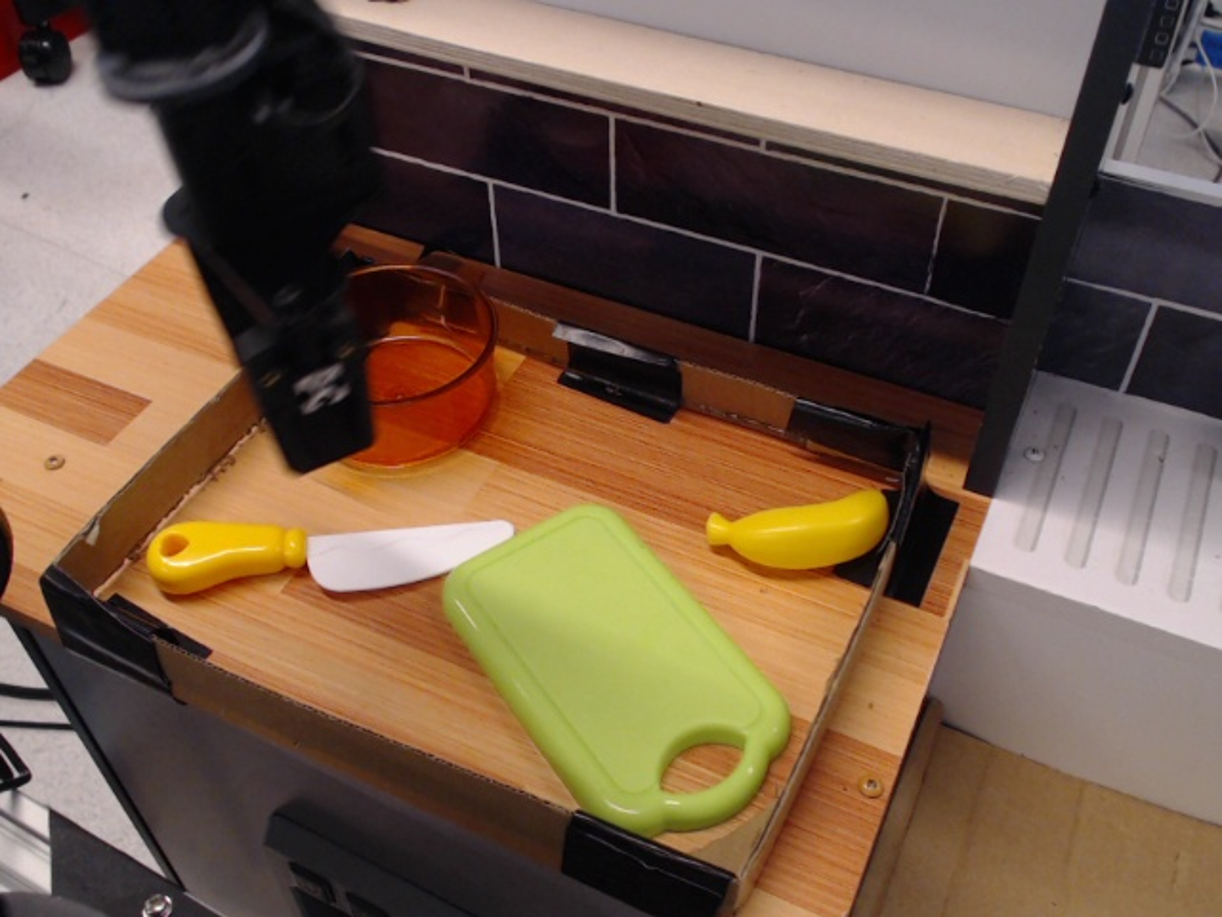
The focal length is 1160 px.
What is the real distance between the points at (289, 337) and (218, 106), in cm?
5.5
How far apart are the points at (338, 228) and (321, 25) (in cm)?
4.8
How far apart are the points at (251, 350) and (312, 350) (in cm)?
1.6
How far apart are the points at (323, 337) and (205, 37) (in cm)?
7.3
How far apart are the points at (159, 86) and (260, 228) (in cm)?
4.5
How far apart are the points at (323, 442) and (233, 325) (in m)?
0.06
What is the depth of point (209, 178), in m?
0.28
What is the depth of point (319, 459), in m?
0.33
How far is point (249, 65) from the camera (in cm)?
26.3
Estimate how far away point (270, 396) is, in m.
0.29
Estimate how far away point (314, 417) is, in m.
0.32
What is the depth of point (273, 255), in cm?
28.7
